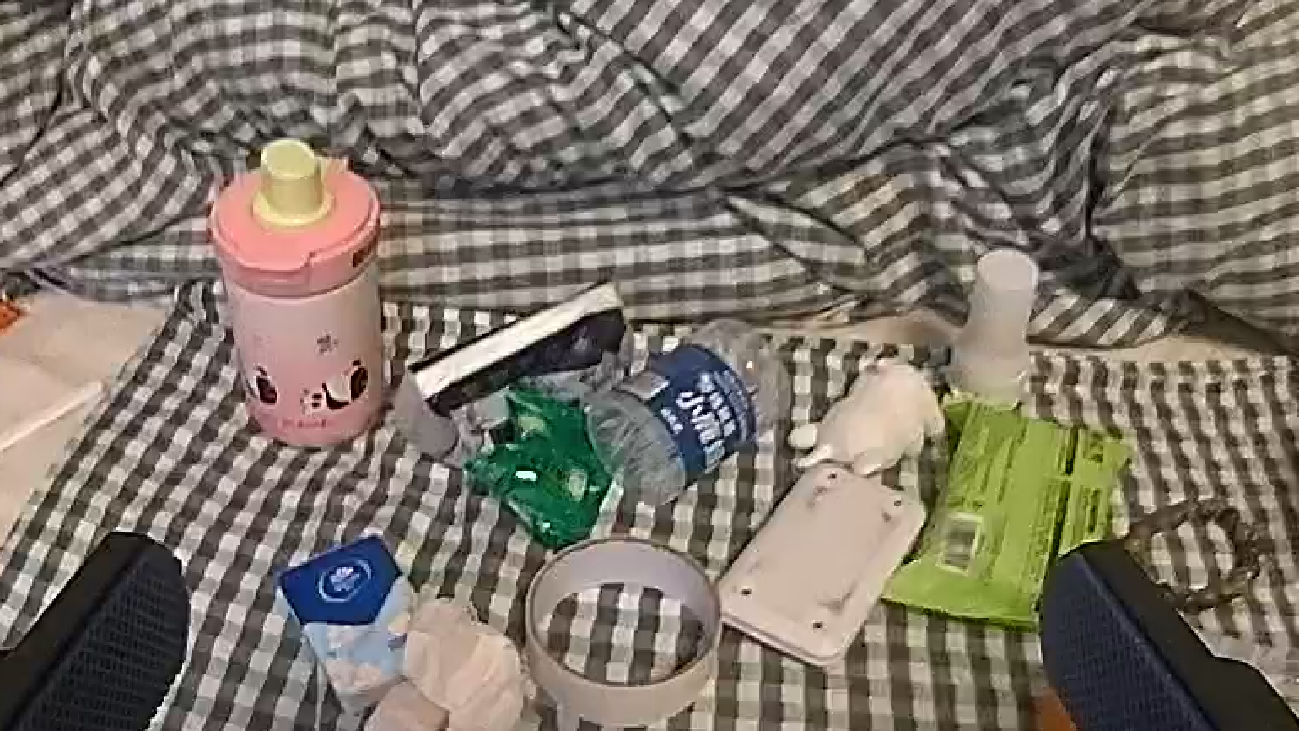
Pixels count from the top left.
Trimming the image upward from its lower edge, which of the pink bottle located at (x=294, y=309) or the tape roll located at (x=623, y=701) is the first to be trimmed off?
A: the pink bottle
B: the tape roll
B: the tape roll

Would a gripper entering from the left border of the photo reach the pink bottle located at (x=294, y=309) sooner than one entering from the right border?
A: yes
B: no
A: yes

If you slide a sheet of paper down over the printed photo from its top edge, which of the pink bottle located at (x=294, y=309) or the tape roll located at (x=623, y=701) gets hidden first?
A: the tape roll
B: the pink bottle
B: the pink bottle

